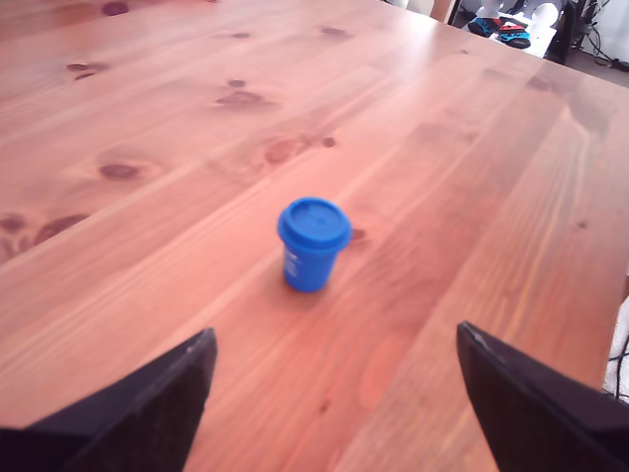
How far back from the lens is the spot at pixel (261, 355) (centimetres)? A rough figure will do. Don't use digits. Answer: twenty-one centimetres
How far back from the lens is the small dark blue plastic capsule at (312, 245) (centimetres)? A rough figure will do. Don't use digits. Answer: twenty-one centimetres
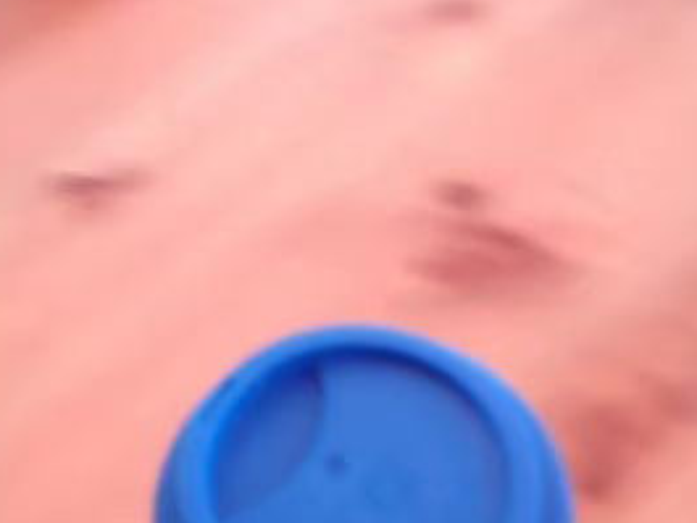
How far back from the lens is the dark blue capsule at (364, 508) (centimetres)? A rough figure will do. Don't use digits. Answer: ten centimetres
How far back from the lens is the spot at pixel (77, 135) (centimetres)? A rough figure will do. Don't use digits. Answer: forty-two centimetres
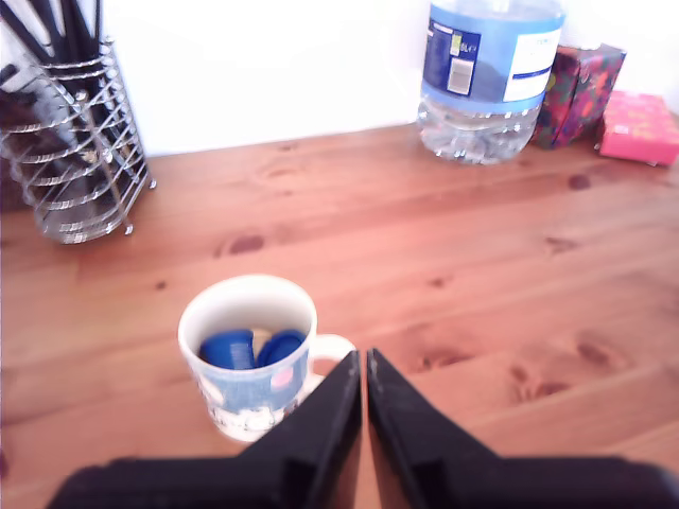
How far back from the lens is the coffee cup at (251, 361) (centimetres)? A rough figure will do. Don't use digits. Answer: thirty centimetres
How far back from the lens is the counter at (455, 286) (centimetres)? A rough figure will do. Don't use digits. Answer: forty-four centimetres
